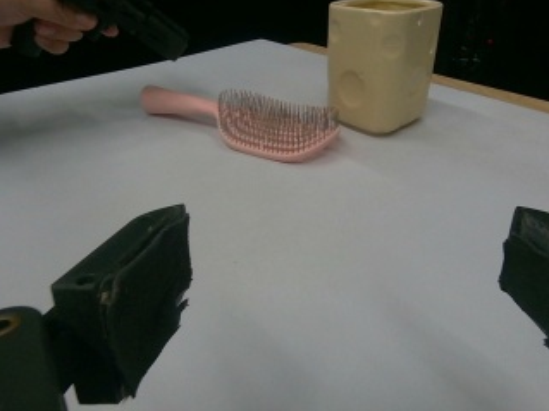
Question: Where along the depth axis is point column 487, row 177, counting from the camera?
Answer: 284 millimeters.

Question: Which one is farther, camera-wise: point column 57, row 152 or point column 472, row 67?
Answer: Point column 472, row 67.

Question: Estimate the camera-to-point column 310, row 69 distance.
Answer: 531 millimeters.

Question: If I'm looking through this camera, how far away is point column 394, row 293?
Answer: 201 millimeters.

